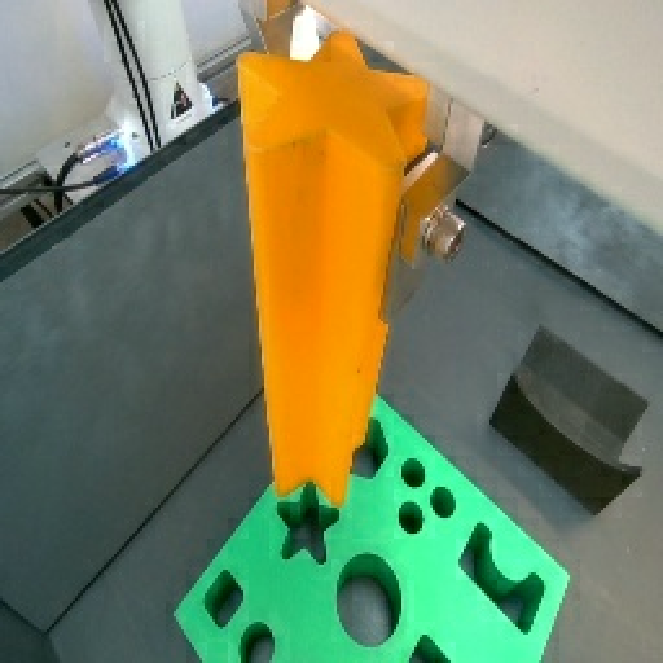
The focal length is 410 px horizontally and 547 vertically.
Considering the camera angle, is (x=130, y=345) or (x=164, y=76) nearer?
(x=130, y=345)

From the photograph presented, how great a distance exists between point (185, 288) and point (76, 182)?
1.146 feet

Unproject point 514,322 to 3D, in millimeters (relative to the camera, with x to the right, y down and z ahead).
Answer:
(245, -12, 520)

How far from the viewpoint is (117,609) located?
367 mm

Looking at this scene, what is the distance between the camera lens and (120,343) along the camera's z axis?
1.271 ft

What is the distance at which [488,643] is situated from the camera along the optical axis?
30.8cm

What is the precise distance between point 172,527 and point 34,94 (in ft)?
2.07

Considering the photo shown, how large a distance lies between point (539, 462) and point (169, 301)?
1.327ft

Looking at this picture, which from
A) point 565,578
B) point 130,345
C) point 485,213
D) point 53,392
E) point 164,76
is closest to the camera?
point 565,578

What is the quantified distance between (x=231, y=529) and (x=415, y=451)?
0.19m

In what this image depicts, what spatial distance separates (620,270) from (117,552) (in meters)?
0.64

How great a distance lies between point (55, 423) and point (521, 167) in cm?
61.5

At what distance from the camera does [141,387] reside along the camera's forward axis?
0.40 m

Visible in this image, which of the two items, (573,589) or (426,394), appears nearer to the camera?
(573,589)

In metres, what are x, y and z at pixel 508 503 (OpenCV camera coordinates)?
(0.188, 0.129, 0.410)

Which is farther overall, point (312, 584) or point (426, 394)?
point (426, 394)

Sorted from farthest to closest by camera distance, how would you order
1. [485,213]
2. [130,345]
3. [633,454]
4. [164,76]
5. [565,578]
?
1. [485,213]
2. [164,76]
3. [633,454]
4. [130,345]
5. [565,578]

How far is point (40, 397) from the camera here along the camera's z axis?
0.35 metres

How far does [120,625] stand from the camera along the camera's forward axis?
361 millimetres

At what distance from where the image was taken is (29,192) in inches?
24.19

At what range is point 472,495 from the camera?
1.189ft

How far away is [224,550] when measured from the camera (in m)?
0.34

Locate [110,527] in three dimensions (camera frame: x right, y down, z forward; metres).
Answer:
(-0.203, 0.137, 0.382)
